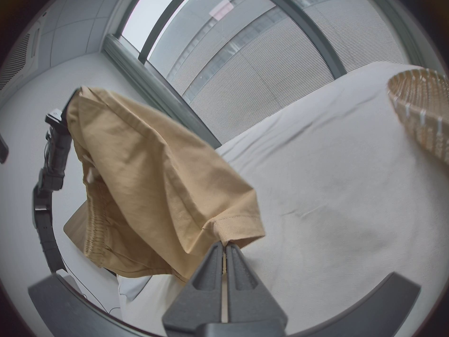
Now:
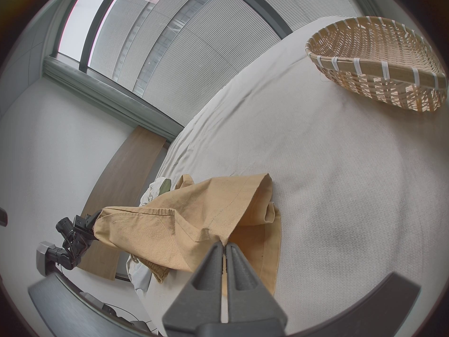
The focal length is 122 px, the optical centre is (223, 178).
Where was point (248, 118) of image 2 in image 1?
[311, 152]
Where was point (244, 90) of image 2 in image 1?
[300, 121]
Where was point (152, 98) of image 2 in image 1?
[198, 109]
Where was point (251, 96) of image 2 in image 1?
[311, 129]
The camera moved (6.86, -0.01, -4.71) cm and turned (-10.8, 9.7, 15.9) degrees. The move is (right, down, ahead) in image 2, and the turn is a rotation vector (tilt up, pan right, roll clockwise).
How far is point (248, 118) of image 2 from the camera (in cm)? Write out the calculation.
Match in image 1: (311, 152)
Lens distortion: too large to triangulate
Estimated depth ≈ 30.8 cm
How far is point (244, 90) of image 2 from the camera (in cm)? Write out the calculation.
Match in image 1: (300, 121)
Lens distortion: too large to triangulate
Estimated depth ≈ 44.9 cm
